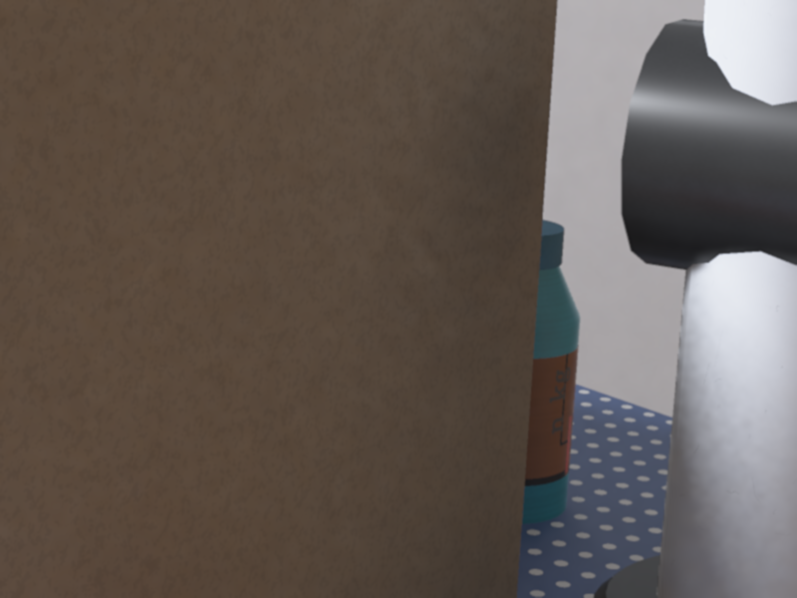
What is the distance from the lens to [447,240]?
538 millimetres

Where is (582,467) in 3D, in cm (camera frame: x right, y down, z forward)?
(7.5, 6.9, 75.8)

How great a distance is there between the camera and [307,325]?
48.2 centimetres

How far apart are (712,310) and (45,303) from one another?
19.8cm

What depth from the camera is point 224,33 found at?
16.93 inches

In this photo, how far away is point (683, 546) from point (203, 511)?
0.149m

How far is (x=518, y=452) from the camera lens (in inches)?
23.79

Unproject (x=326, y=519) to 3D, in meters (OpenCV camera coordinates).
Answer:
(-0.020, 0.060, 0.508)

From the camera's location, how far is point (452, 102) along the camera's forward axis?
1.728ft

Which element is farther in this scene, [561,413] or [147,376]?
[561,413]

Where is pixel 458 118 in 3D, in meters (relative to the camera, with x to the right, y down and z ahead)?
(0.017, -0.051, 0.531)

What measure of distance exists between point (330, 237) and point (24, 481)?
12.0cm

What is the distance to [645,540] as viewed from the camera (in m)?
0.687

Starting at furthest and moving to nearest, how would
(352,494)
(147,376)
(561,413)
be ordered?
(561,413), (352,494), (147,376)

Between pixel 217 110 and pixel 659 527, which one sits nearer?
pixel 217 110

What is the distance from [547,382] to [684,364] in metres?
0.163

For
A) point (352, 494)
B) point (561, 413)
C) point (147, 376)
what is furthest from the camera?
point (561, 413)

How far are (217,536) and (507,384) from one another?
0.495ft

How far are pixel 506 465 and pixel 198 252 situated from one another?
0.192 metres

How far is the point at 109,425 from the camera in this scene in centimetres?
41.9

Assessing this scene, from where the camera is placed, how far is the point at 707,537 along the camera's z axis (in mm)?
523

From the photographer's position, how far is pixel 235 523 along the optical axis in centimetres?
47.0
